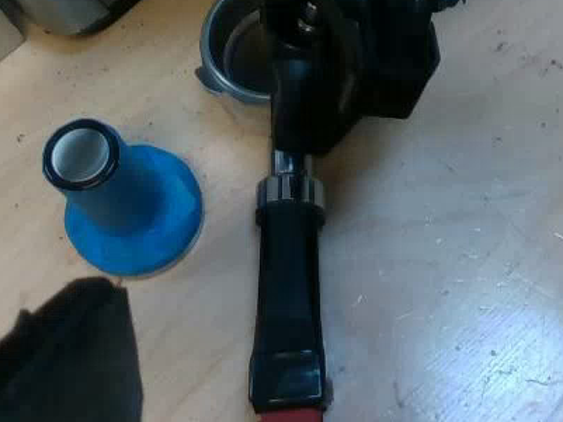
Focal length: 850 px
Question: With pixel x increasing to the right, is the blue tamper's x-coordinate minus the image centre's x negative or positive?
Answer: Negative.

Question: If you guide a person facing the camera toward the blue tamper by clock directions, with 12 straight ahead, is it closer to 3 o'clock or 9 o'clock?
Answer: 3 o'clock.

